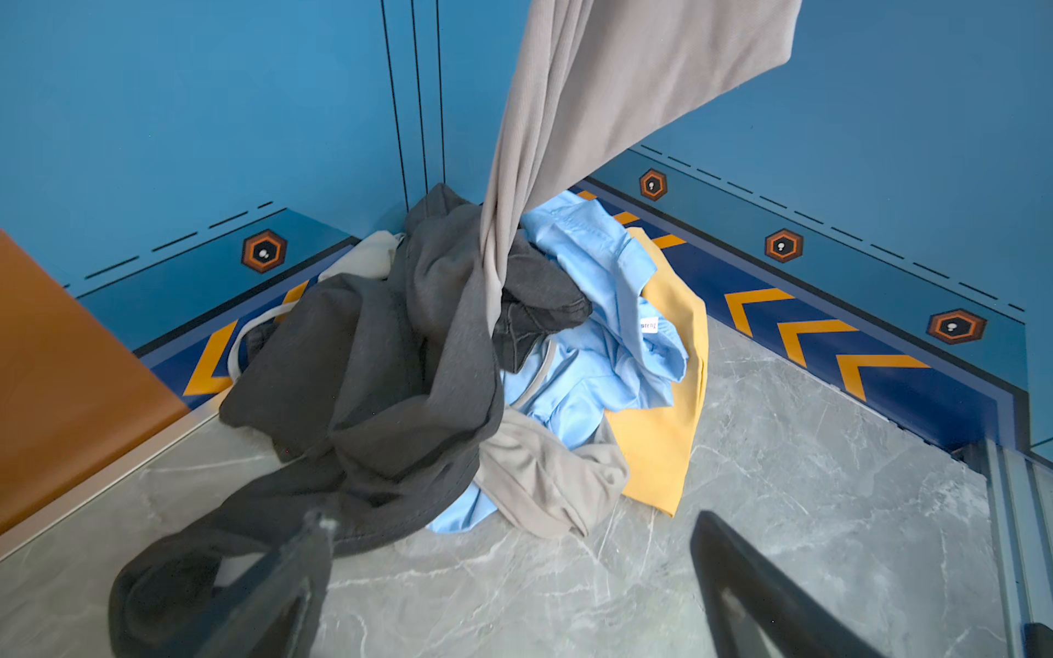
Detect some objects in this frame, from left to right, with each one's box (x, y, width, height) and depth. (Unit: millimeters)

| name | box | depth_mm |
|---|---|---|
| light blue shirt | [429, 192, 259, 341] | 389 |
| dark gray garment | [474, 407, 156, 131] | 336 |
| dark gray garment | [493, 230, 99, 143] | 362 |
| yellow cloth | [607, 228, 101, 288] | 391 |

